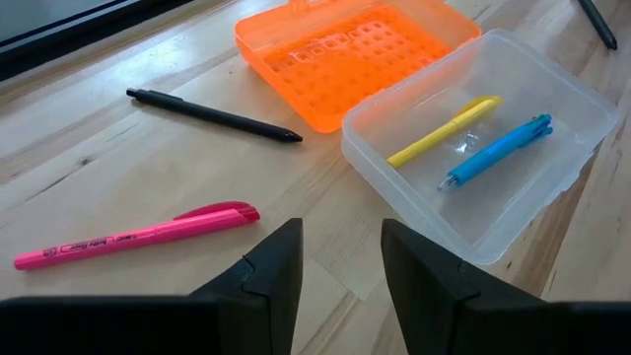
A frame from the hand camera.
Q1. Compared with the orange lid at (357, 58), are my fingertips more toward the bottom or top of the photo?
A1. Bottom

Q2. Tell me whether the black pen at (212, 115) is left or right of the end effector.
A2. left

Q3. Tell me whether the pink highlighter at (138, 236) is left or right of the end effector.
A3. left

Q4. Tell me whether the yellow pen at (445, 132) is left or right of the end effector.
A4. right

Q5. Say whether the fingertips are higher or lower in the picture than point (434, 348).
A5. Higher

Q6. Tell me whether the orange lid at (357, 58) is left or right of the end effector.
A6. right

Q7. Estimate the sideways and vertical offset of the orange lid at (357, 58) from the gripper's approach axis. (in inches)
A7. right 1.1 and up 2.4

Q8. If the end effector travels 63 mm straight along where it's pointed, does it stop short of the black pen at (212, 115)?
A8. Yes

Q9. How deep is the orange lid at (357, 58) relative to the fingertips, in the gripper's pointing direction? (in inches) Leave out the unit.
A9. 9.2

